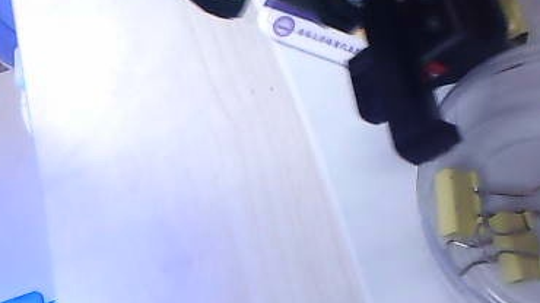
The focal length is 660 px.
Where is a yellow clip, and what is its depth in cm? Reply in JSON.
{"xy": [454, 185], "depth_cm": 26.2}
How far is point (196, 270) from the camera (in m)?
0.338
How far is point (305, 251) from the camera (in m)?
0.332
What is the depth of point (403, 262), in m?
0.267
